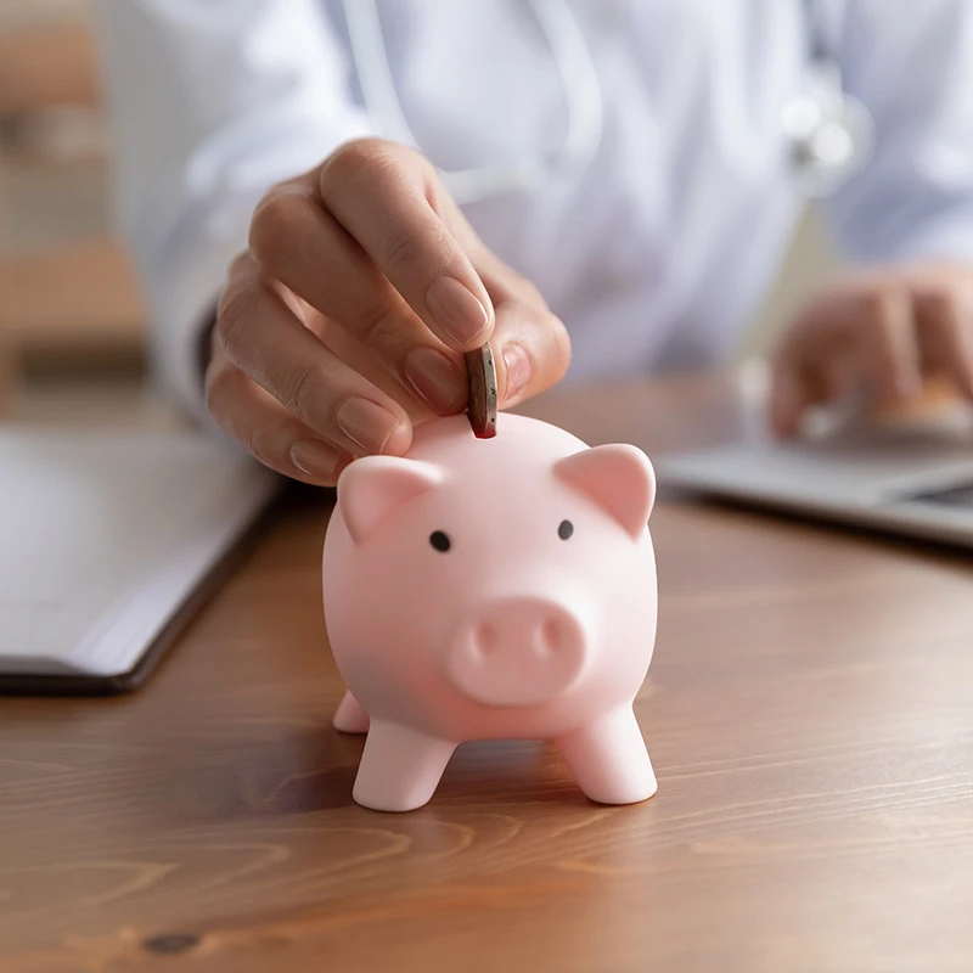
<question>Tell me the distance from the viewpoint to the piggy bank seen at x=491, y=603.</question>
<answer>36.3 cm</answer>
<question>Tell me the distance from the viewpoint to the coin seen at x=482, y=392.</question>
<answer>38.3 cm</answer>
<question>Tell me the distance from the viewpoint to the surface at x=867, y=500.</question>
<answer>57.2 cm</answer>
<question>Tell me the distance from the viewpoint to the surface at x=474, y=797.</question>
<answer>38.4 cm</answer>
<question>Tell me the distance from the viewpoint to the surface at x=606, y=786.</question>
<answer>37.9 cm</answer>
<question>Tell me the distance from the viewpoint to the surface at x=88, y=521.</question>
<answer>54.1 cm</answer>
